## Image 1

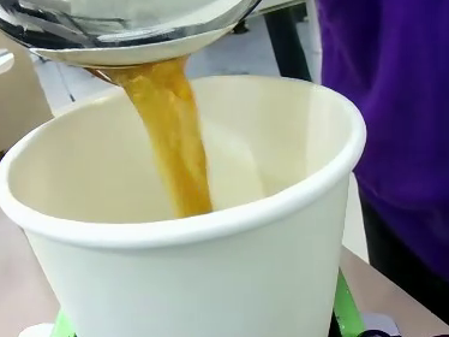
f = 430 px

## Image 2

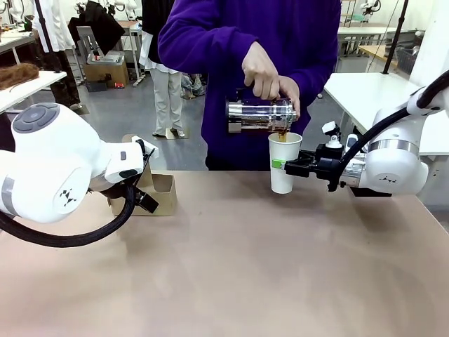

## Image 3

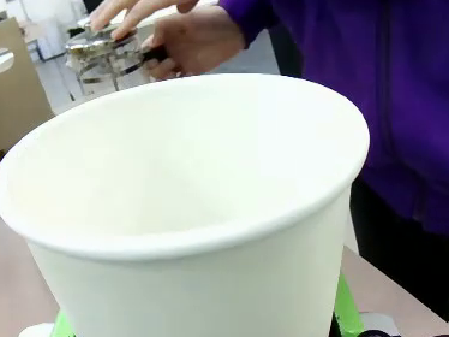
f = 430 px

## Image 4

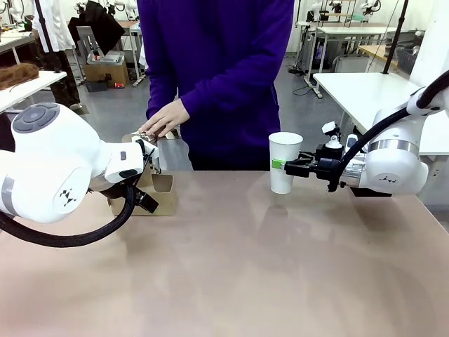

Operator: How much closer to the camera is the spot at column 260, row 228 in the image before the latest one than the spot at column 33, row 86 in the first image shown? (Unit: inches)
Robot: 14.4 inches
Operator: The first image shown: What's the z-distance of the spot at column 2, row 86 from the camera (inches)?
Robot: 16.1 inches
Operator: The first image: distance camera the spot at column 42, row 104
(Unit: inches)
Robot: 17.5 inches
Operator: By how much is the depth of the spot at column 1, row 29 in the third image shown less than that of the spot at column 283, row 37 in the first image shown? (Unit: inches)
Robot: 85.7 inches
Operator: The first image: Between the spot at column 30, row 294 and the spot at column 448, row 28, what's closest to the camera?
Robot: the spot at column 448, row 28
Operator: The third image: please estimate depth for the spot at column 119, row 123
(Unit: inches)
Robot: 5.2 inches
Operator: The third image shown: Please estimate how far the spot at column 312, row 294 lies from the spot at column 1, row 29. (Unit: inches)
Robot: 17.1 inches
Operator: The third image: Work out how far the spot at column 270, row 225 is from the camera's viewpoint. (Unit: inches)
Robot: 2.7 inches
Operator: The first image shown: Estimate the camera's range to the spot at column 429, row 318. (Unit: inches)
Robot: 10.6 inches
